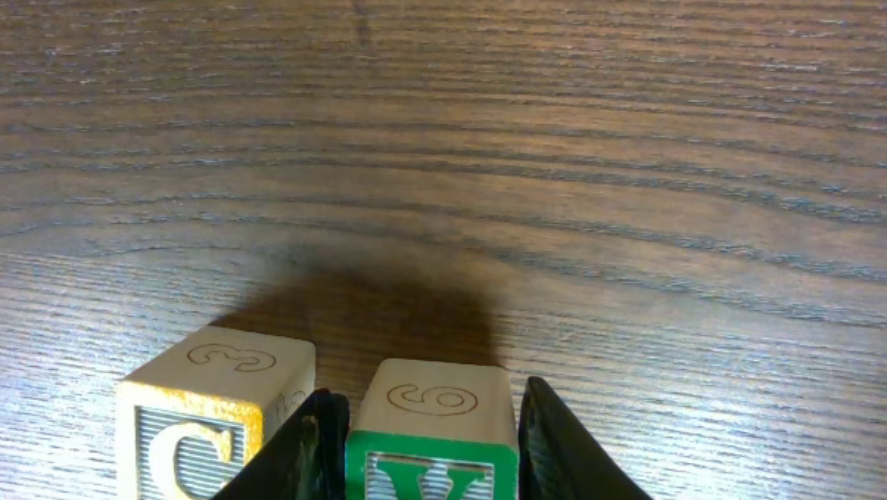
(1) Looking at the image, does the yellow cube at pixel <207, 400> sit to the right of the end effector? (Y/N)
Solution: N
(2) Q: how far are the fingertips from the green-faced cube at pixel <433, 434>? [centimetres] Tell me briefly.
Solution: approx 1.8 cm
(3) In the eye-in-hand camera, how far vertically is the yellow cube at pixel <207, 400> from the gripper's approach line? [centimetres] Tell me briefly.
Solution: About 0.8 cm up.
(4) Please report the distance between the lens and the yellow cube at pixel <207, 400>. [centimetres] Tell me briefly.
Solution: Approximately 8.8 cm.
